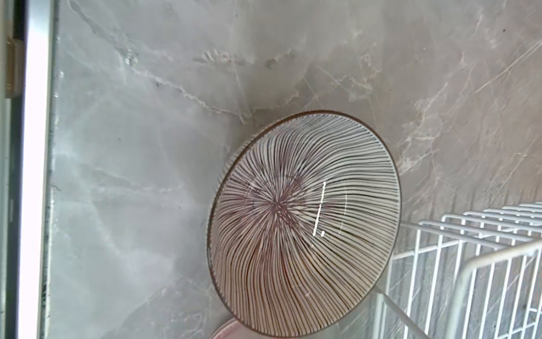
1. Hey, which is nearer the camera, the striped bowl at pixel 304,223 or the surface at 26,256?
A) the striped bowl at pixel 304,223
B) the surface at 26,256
B
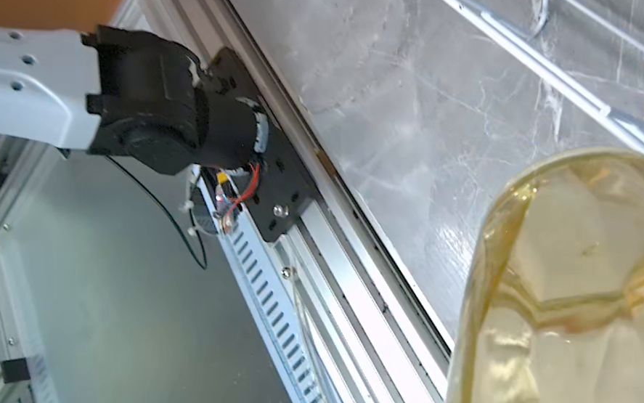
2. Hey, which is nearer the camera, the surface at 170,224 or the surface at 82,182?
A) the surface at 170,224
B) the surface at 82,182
A
